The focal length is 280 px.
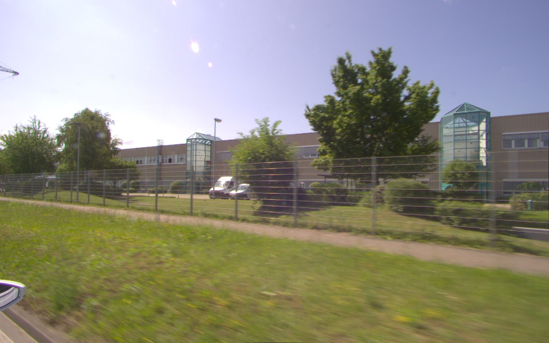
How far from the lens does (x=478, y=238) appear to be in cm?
623

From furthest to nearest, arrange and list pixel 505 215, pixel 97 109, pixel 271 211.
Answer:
pixel 97 109 → pixel 271 211 → pixel 505 215

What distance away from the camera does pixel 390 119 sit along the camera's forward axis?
14.2 m

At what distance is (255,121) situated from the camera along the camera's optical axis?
1209cm

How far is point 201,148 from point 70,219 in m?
52.6

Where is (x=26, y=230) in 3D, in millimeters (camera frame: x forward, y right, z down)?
(7783, -6882, 1428)

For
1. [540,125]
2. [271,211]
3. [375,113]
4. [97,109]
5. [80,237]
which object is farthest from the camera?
[540,125]

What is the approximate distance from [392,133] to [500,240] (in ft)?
41.5

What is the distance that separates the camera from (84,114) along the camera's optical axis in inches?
1102

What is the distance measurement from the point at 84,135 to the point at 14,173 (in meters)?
10.1

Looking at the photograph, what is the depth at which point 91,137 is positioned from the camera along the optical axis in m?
27.2

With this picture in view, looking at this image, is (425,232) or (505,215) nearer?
(425,232)

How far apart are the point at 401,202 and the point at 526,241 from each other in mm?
3079

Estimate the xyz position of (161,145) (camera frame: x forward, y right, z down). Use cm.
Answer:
(6364, -2575, -671)

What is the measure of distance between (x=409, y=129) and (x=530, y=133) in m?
28.4

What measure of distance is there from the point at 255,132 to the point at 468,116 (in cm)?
3837

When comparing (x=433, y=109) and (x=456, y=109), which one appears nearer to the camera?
(x=433, y=109)

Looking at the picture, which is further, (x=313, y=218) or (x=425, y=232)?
(x=313, y=218)

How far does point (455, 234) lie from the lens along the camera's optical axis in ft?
22.9

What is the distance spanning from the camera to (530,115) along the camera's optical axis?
33.2 meters

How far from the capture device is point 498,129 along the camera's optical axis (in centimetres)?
3458

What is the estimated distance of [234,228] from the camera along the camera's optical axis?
8.77m

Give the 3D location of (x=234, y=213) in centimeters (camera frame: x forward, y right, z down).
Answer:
(1171, -168, 149)
